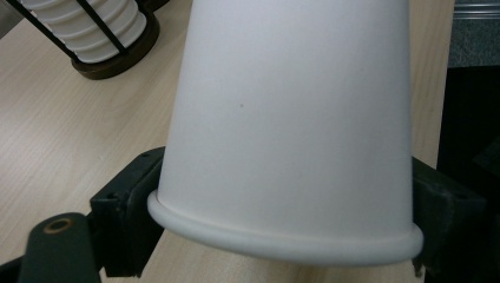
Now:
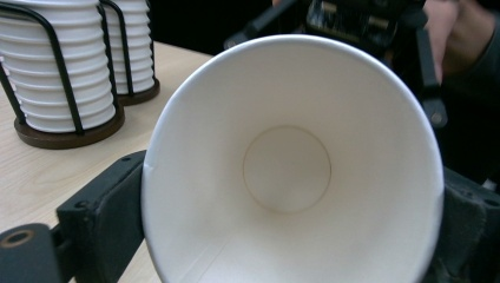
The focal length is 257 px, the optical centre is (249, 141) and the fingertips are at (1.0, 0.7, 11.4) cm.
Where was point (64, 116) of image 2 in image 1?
[102, 40]
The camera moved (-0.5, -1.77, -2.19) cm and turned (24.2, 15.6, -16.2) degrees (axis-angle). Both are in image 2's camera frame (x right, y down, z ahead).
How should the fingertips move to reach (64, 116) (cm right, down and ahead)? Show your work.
In image 1: (102, 40)
Lens distortion: small
With the camera's turn undone = (102, 40) rotated by (-24.2, -15.6, 16.2) degrees = (40, 95)
Parallax in x = 40 - 64 = -24 px
Pixels from centre = 40 - 249 = -209 px
Depth = (focal length * move right - pixels from centre * move ahead) / parallax = (257 * (-0.5) - (-209) * (-2.19)) / (-24) = (-128.5 - 457.71) / (-24) = -586.21 / (-24) = 24.4 cm
Right of the camera: about -17.8 cm
Down from the camera: about -2.5 cm
Offset = (right, down, depth) - fingertips = (-17.8, -2.5, 24.4) - (1.0, 0.7, 11.4) = (-18.8, -3.2, 13.0) cm
Would closing now pinch that exact spot? no
